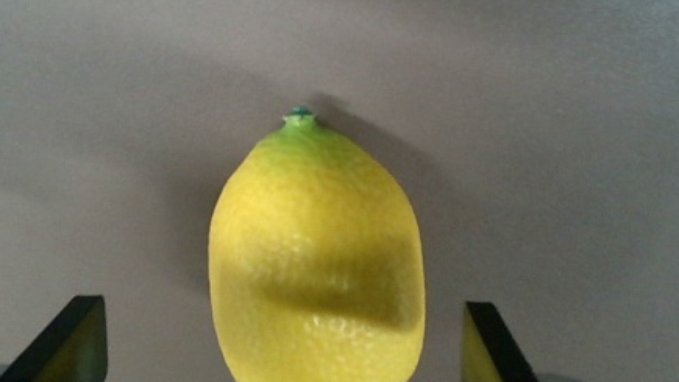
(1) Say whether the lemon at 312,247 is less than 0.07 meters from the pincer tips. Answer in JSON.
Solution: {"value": true}
